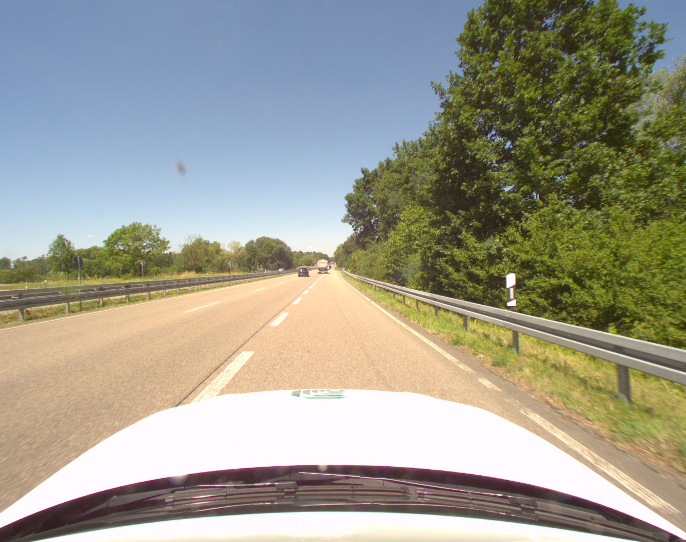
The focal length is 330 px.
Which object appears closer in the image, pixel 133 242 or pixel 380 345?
pixel 380 345

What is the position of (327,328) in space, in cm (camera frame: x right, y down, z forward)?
(-46, 147, 859)

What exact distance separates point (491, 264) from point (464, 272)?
793 millimetres

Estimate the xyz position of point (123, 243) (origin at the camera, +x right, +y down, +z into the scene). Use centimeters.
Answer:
(-3167, -382, 4464)

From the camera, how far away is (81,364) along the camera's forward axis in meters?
5.20

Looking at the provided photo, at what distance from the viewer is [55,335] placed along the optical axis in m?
7.69

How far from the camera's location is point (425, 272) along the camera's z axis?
15560mm

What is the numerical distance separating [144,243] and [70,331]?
50.9 m

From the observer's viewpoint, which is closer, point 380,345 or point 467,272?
point 380,345

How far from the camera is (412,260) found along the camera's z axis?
16320 mm

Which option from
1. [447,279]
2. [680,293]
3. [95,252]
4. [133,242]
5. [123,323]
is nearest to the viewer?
[680,293]

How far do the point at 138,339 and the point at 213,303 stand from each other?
26.2 feet

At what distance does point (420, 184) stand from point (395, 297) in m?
5.64

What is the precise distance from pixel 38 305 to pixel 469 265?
14.7 m

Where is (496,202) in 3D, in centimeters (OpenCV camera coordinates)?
(460, -207, 1048)

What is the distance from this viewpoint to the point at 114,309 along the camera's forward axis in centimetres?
1311

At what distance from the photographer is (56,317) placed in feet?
35.9

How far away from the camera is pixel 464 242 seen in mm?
11004

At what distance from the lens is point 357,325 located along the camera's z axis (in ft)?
29.9

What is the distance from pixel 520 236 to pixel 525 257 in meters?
1.06

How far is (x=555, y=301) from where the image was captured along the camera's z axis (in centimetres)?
852

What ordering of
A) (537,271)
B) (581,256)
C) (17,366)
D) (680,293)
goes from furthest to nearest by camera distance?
(537,271)
(581,256)
(680,293)
(17,366)

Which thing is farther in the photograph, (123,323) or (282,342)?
(123,323)
